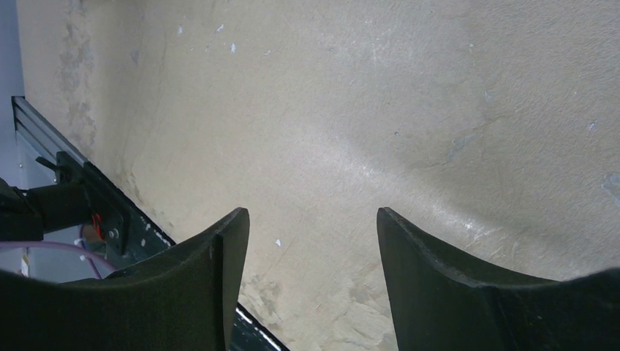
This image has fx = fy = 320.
Where along the depth axis is point [106, 106], counting from the camera?

15.4 inches

Point [324, 161] or point [401, 135], which one's closer?

point [401, 135]

dist point [106, 106] to point [401, 135]?

14.8 inches

What's the distance from my viewpoint to point [577, 241]?

6.1 inches

